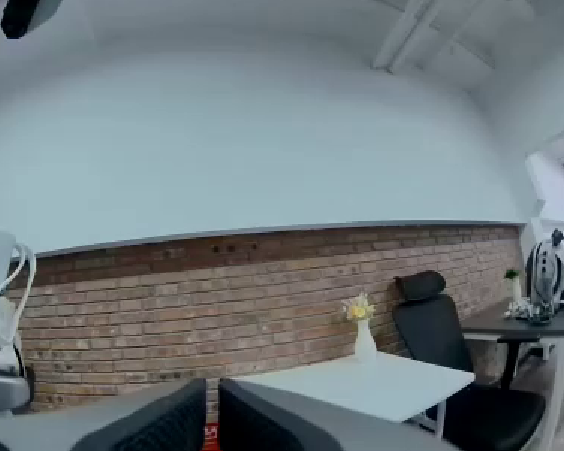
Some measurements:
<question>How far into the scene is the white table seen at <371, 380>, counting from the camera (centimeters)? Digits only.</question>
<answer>77.5</answer>
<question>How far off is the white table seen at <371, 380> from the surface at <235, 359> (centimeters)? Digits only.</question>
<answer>60.0</answer>
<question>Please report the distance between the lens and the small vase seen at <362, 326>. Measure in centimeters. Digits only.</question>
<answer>104.1</answer>
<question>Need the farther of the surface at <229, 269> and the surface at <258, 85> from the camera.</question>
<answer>surface at <258, 85></answer>
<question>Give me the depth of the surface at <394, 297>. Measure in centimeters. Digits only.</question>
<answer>133.1</answer>
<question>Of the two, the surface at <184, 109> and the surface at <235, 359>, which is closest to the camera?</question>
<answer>surface at <235, 359></answer>
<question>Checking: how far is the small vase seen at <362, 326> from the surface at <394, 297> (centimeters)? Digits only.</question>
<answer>41.0</answer>
